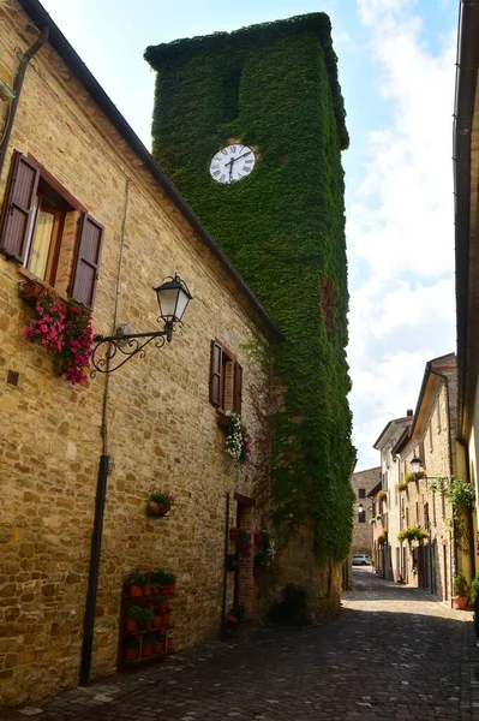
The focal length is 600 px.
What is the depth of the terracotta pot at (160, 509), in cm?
815.6
